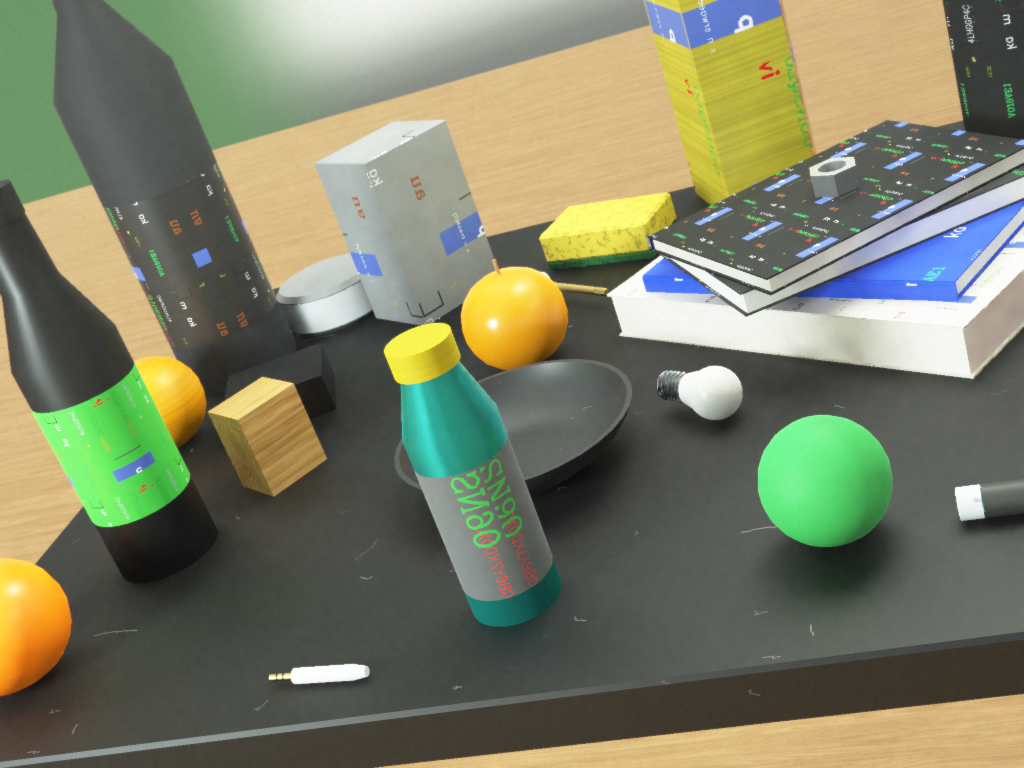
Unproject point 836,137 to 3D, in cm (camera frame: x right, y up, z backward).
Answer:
(80.2, 60.9, -315.5)

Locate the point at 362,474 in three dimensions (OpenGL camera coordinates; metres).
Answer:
(-0.089, -0.054, -0.762)

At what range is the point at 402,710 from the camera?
55.0cm

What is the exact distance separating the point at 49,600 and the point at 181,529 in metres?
0.090

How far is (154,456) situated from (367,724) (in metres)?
0.231

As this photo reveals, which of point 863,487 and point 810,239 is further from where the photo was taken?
point 810,239

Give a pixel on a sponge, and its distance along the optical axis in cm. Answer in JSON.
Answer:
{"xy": [606, 231], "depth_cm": 92.3}

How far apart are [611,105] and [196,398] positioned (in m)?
3.408

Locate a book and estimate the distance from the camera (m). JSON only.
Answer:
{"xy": [828, 230], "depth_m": 0.694}

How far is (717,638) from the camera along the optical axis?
52.6cm

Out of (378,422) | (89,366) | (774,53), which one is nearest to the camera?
(89,366)

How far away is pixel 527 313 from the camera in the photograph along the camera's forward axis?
78.4 cm

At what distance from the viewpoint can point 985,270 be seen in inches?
26.50

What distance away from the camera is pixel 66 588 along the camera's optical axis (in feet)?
2.473

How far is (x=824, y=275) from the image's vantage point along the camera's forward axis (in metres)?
0.693

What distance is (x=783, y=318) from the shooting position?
0.712 meters

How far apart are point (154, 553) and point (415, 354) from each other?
27.2 centimetres

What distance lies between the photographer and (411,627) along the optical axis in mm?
604

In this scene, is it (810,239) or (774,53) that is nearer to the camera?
(810,239)
